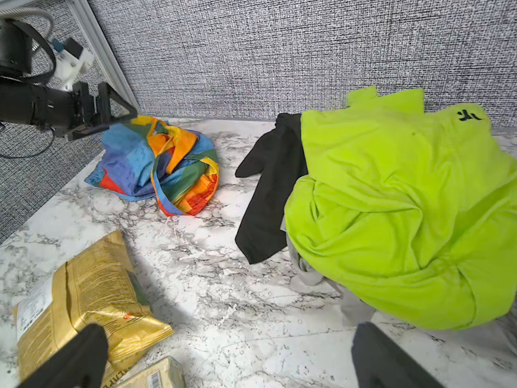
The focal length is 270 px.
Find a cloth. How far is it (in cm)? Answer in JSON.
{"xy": [160, 159], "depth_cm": 59.4}
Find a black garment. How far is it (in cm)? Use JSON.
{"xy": [275, 158], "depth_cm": 48.8}
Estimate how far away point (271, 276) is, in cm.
40.5
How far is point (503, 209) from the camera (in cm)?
29.9
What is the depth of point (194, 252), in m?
0.475
